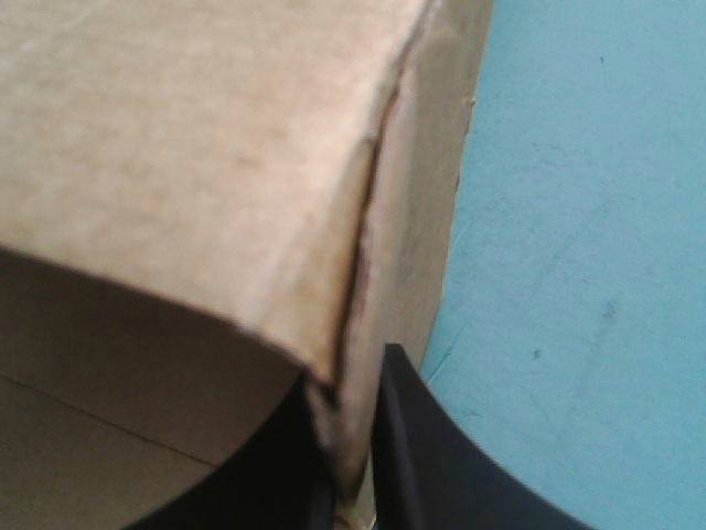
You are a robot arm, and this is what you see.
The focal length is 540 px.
- What distance is the point at [702, 394] from the camera at?
- 8.6 in
- Say how far the point at [370, 426] is from the point at [559, 210].
- 7.6 in
- Depth of the point at [370, 426] from the viewer?
- 3.9 in
- Say which is nearer to the lens: the point at [646, 129] or the point at [511, 493].
- the point at [511, 493]
- In this picture, how far from the camera is the point at [686, 414]?
- 8.5 in
- How far away does the point at [416, 505] sit from the point where this was shot?
- 2.5 in
